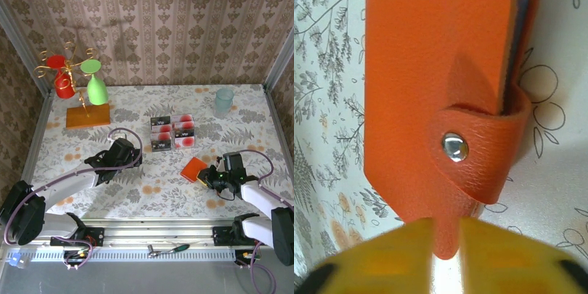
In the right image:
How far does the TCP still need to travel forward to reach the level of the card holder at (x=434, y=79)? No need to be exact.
~2 centimetres
